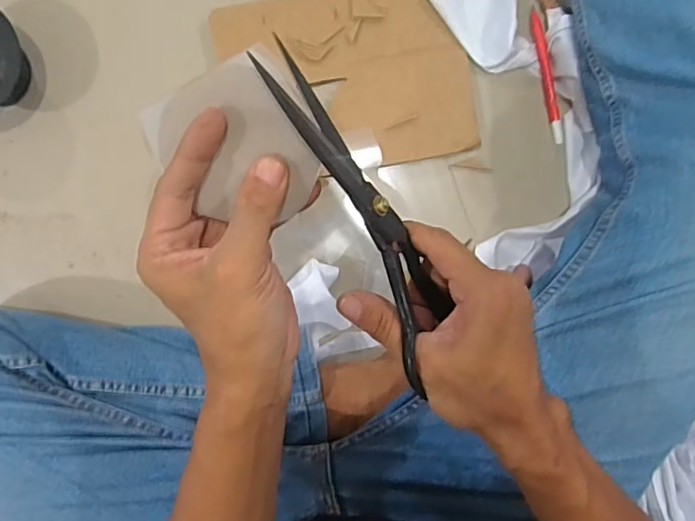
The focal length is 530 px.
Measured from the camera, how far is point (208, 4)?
53.1 centimetres

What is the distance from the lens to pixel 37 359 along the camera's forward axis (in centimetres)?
45.3

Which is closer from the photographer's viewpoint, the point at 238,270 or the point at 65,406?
the point at 238,270

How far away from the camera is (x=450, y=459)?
1.385 ft

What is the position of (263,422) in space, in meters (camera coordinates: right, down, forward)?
(-0.048, 0.092, 0.301)

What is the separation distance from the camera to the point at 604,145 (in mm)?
475

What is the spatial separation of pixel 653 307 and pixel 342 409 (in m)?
0.276

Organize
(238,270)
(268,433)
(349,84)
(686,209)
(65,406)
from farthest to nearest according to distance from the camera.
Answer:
(349,84), (65,406), (686,209), (268,433), (238,270)

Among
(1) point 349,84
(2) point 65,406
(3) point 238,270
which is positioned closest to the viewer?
(3) point 238,270

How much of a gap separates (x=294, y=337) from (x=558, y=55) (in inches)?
15.39

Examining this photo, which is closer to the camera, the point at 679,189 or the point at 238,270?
the point at 238,270

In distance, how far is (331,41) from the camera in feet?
1.711

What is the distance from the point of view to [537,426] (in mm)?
301

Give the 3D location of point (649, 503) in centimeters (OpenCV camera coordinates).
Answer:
(30.3, 24.4, 52.2)

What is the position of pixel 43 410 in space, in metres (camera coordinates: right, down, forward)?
(-0.251, 0.124, 0.438)

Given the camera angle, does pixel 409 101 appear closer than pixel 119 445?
No

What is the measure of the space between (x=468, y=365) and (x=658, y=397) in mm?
207

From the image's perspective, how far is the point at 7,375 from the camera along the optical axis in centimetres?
44.1

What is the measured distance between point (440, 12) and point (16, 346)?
1.636ft

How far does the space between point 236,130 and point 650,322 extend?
13.03 inches

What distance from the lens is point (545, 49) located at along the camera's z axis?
0.513m

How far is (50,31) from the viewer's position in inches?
21.05

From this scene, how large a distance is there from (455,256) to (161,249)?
0.527 ft
